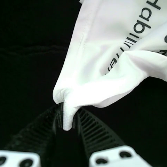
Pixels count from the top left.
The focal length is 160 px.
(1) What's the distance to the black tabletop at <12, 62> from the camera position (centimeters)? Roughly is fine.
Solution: Maybe 20 cm.
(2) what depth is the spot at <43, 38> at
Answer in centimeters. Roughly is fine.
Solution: About 19 cm from the camera.
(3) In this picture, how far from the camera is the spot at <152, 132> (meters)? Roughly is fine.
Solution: Depth: 0.20 m.
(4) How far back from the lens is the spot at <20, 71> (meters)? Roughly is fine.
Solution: Roughly 0.20 m.
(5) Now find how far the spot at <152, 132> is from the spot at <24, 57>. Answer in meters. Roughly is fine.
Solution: About 0.19 m.
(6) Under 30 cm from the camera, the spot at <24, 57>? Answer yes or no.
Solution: Yes
